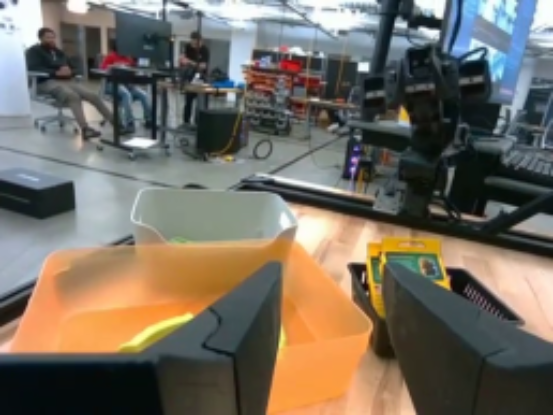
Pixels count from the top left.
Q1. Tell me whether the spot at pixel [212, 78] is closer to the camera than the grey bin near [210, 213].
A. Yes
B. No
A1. B.

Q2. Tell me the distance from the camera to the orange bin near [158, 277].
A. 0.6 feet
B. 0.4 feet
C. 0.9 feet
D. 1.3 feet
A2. D.

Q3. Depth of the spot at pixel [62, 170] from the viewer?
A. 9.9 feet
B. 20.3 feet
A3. A.

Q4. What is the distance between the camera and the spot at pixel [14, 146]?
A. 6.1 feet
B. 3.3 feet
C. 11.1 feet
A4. C.

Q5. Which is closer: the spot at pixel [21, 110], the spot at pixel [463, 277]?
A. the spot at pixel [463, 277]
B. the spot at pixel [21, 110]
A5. A.

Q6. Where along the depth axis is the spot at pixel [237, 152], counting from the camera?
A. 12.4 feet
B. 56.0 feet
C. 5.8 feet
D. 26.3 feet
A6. A.

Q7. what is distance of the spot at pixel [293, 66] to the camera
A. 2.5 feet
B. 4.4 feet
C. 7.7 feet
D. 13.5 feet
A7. D.

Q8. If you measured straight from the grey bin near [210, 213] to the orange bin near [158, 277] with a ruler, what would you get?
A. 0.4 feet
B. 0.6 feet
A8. A.

